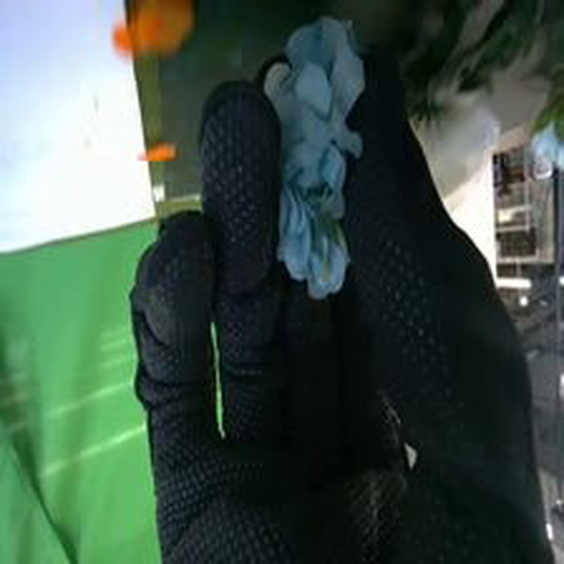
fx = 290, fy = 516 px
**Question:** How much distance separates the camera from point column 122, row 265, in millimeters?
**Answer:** 1133mm

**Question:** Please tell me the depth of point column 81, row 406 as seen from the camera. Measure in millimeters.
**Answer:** 1081mm

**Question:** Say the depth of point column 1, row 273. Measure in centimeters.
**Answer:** 97.6cm

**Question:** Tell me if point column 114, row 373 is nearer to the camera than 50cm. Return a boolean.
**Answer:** false

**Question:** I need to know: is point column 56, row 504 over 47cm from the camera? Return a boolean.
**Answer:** true

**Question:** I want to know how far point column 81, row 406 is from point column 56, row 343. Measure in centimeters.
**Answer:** 16.0cm

